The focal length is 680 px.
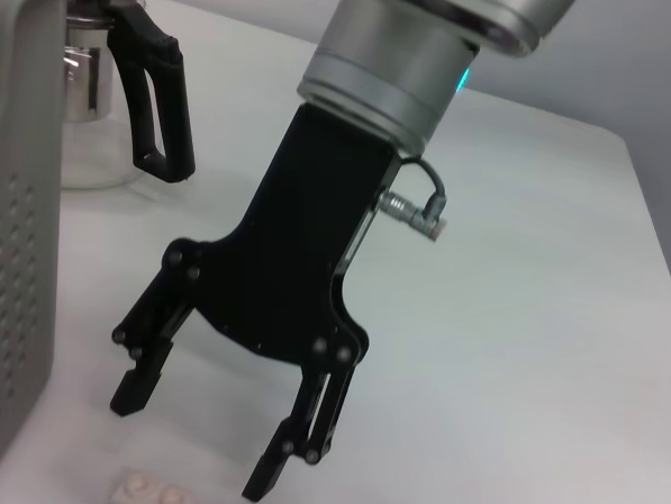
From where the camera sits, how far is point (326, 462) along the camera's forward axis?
320 mm

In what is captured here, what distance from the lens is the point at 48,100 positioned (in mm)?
236

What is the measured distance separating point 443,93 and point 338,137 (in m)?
0.039

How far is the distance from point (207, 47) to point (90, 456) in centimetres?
52.7

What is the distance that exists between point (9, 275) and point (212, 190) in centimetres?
26.3

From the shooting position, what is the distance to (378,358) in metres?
0.387

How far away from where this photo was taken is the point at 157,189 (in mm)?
483

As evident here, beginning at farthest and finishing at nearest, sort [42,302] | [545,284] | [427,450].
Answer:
1. [545,284]
2. [427,450]
3. [42,302]

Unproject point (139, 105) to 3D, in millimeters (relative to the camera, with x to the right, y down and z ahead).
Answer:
(-126, -94, 441)

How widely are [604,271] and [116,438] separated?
0.386m

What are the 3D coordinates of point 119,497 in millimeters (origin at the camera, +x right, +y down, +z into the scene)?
(-86, 98, 274)

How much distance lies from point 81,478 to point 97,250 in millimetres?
163

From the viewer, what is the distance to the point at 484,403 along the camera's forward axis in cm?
37.7

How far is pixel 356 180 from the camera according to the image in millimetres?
238

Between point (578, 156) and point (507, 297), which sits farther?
point (578, 156)

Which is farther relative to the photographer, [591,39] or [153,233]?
[591,39]

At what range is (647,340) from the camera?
1.537 feet

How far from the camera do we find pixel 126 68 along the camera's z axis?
1.397ft

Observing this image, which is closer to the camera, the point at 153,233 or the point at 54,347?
the point at 54,347

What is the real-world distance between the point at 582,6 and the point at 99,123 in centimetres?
54.8

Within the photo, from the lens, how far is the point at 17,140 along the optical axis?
0.221m

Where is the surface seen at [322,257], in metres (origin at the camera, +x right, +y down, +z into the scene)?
(-0.005, 0.002, 0.242)

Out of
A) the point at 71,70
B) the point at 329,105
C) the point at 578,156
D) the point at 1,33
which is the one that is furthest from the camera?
the point at 578,156
